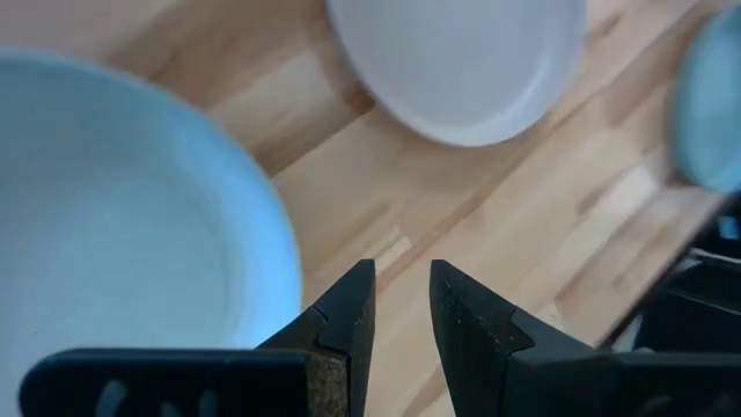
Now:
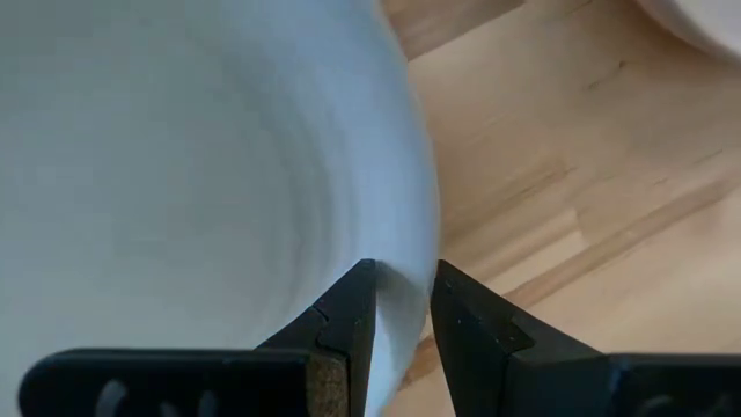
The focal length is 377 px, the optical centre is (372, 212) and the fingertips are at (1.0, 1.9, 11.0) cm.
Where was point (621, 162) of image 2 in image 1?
[420, 196]
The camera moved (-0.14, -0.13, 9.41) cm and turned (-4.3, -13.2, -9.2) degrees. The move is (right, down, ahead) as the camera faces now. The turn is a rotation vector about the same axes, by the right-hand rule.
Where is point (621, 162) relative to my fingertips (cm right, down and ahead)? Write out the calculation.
Same point in image 1: (420, 196)
Lens distortion: small
Without the rotation = (420, 196) rotated by (4.3, 13.2, 9.2) degrees = (517, 181)
Disparity in x = 517 - 621 = -104 px
Pixels from centre = 517 - 372 = 145 px
Depth = (focal length * move right - pixels from centre * move ahead) / disparity = (377 * (-0.14) - 145 * 9.41) / (-104) = (-52.78 - 1364.45) / (-104) = -1417.23 / (-104) = 13.6 cm
Right of the camera = (x - centre x) * depth / focal length = (621 - 372) * 13.6 / 377 = 9.0 cm
Down from the camera = (y - centre y) * depth / focal length = (162 - 212) * 13.6 / 377 = -1.8 cm
Offset = (right, down, depth) - fingertips = (9.0, -1.8, 13.6) - (1.0, 1.9, 11.0) = (8.0, -3.7, 2.6) cm
Between the fingers? no
